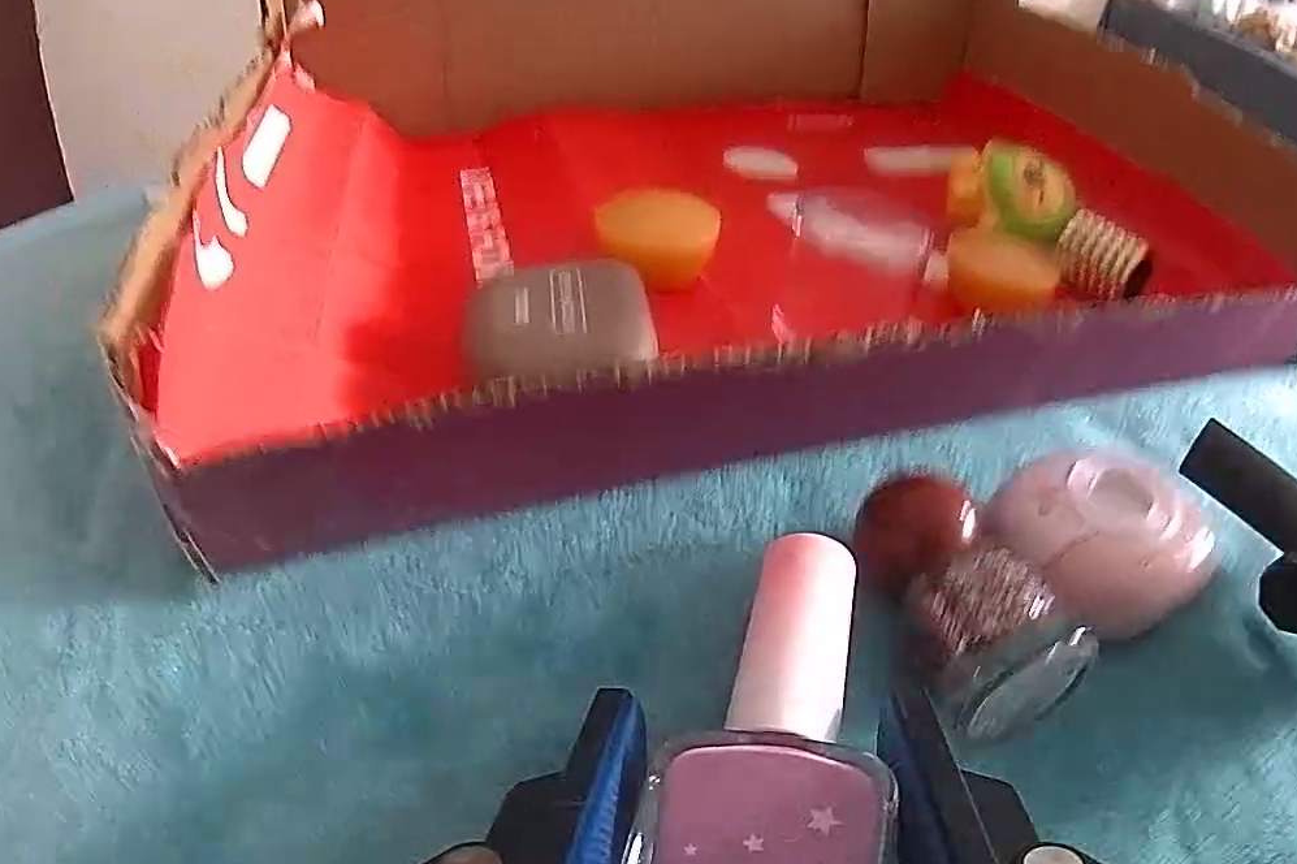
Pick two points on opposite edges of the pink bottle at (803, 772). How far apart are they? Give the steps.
Real size ≈ 3.1 cm
Opposite edges: (656, 753), (894, 784)
Size in the image = √((894 - 656)² + (784 - 753)²) = 240 px
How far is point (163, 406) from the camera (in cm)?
11.7
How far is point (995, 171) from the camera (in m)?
0.255
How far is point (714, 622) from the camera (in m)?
0.156
